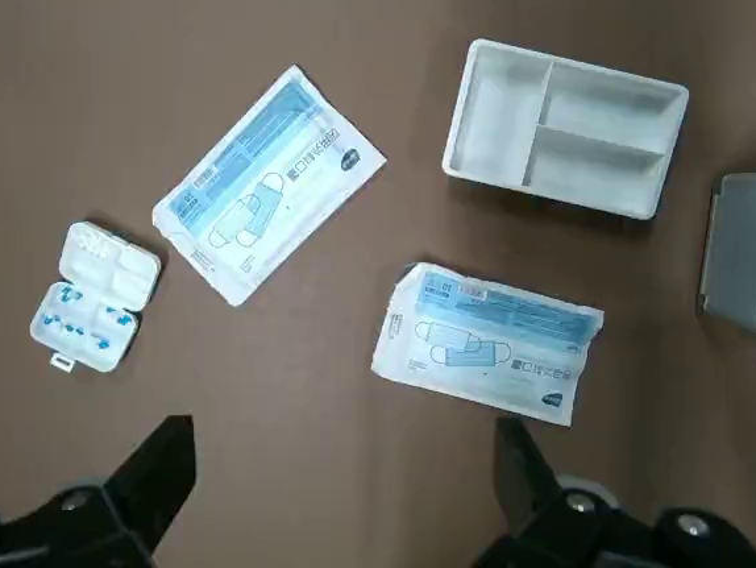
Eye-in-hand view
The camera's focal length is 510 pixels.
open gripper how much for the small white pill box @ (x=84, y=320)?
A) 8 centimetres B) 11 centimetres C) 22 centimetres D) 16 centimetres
B
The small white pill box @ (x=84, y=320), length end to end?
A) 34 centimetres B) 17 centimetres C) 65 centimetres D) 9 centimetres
B
